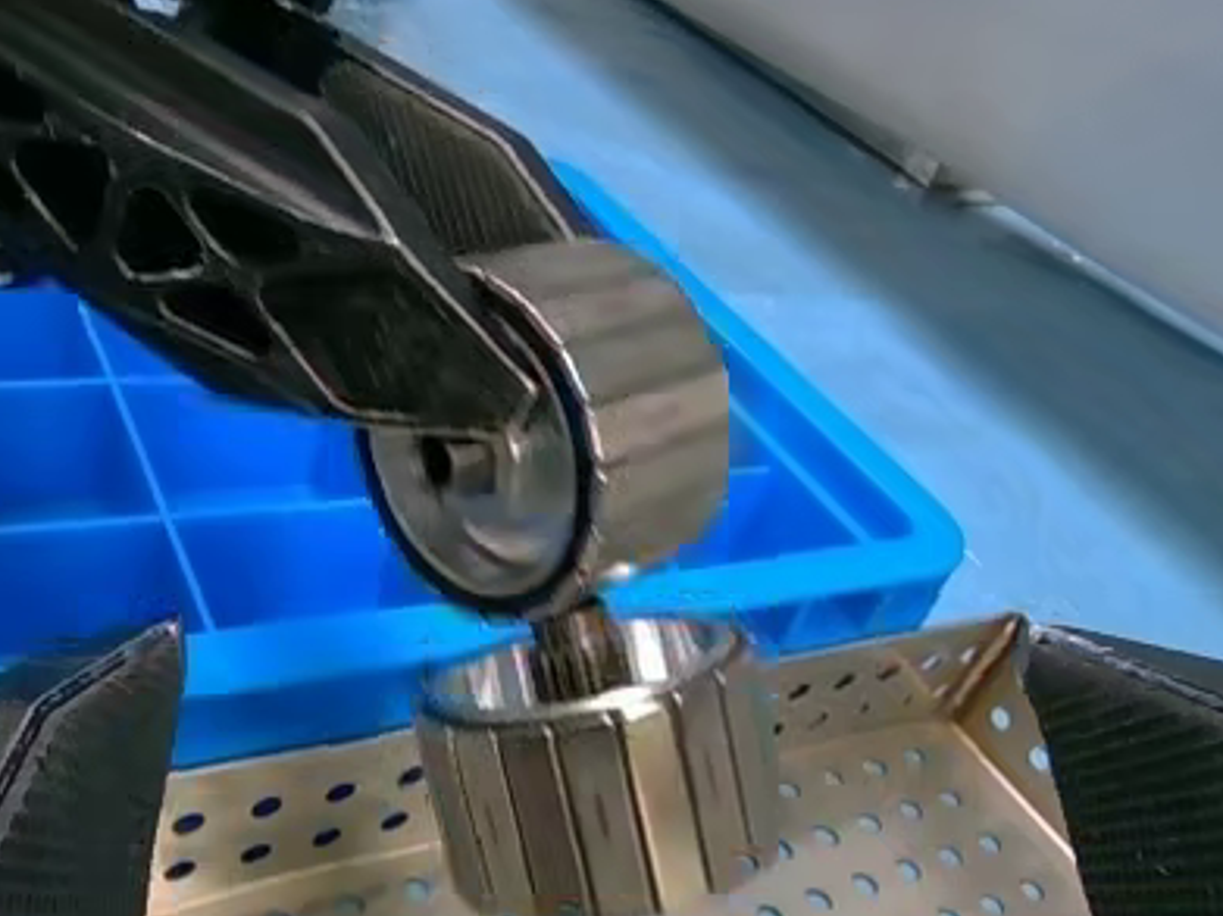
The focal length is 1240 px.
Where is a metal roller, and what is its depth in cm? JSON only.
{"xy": [598, 754], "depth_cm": 11.3}
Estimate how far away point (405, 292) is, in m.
0.105
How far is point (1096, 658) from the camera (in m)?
0.089
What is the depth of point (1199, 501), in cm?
49.3
